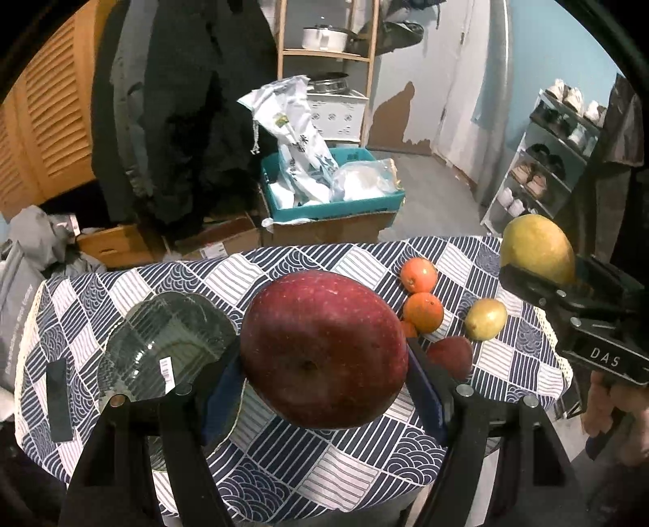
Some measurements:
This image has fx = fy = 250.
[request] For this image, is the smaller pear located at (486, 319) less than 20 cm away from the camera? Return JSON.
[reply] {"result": false}
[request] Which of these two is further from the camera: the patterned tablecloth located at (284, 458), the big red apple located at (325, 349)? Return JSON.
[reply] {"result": "patterned tablecloth"}
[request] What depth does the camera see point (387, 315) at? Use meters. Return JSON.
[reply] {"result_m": 0.090}
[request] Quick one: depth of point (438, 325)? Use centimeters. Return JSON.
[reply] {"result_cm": 34.0}
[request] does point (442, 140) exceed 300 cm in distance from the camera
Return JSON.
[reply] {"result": false}
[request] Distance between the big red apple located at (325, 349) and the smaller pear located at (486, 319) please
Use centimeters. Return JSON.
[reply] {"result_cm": 36.8}
